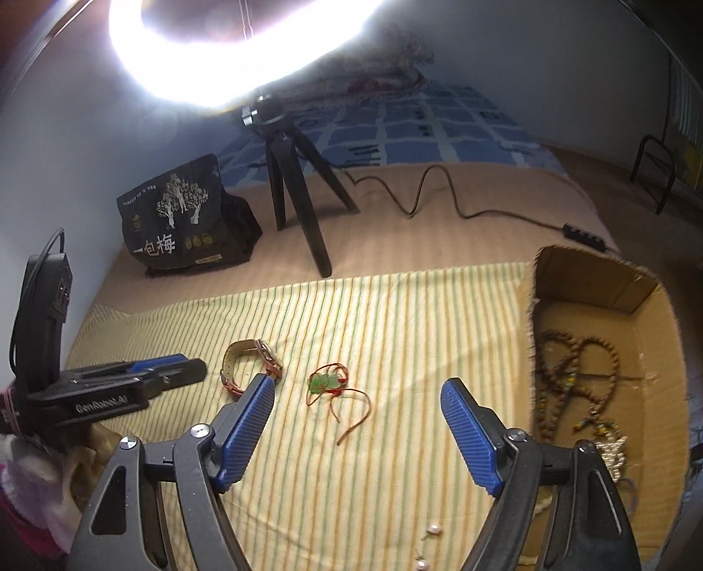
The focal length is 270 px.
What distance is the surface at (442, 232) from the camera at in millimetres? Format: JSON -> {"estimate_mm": 306}
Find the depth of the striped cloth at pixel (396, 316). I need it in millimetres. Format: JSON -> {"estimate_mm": 246}
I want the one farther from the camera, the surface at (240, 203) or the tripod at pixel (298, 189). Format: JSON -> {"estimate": "surface at (240, 203)"}
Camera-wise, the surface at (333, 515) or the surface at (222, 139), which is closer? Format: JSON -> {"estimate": "surface at (333, 515)"}
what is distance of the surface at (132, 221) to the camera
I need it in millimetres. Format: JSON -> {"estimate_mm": 306}
